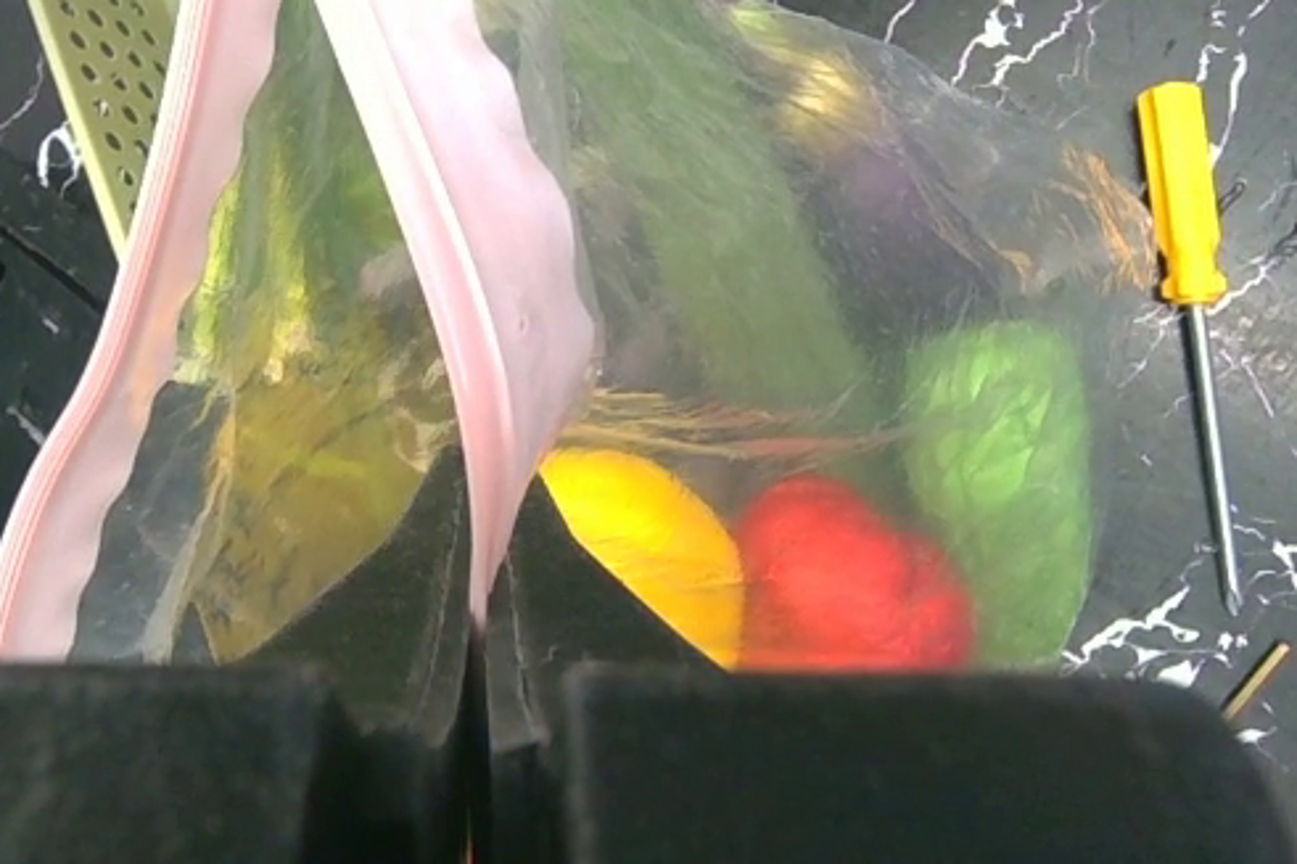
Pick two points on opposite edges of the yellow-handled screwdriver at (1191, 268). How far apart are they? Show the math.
Real size ~ 16.5 cm
Edge pixels: (1168, 82), (1236, 614)
Size in pixels = sqrt((1236 - 1168)**2 + (614 - 82)**2) = 536 px
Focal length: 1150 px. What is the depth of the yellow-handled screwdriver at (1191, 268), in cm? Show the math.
Distance from the camera = focal length * real size / size in pixels = 1150 * 16.5 / 536 = 35.4 cm
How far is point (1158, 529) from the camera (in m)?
0.36
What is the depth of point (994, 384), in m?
0.36
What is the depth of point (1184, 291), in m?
0.35
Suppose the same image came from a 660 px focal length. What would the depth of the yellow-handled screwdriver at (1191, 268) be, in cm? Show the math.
Distance from the camera = focal length * real size / size in pixels = 660 * 16.5 / 536 = 20.3 cm
